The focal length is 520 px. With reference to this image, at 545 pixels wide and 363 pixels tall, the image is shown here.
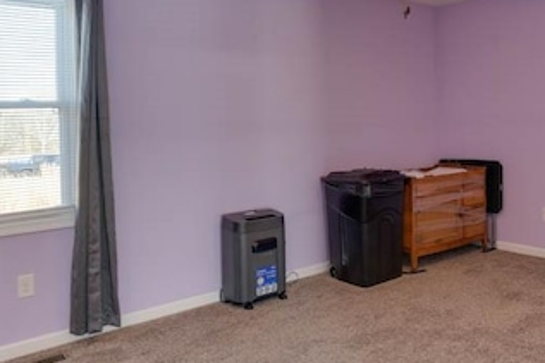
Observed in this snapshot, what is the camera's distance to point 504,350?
2626mm

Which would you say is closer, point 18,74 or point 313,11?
point 18,74

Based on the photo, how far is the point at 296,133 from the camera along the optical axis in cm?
411

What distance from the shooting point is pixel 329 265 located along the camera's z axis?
14.2 feet

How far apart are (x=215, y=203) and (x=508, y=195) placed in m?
2.55

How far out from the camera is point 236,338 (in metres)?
3.17

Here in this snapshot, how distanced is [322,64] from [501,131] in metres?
1.75

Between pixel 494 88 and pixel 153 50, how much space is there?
9.53ft

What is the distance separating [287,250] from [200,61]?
155cm

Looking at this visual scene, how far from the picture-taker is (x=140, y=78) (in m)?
3.46

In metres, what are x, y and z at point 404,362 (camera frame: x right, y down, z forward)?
(0.67, 0.90, 2.63)

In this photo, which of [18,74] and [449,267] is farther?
[449,267]

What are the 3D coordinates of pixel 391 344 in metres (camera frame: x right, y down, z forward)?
(0.65, 0.87, 2.84)

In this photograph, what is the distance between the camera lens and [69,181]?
11.0 feet

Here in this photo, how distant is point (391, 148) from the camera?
470cm

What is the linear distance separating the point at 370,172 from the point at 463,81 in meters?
1.56

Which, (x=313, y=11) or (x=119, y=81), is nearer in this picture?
(x=119, y=81)

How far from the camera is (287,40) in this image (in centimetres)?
398

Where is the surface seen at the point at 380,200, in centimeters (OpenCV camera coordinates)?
(80, 14, 381)

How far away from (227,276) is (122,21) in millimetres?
1768

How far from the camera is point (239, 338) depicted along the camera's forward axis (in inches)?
124
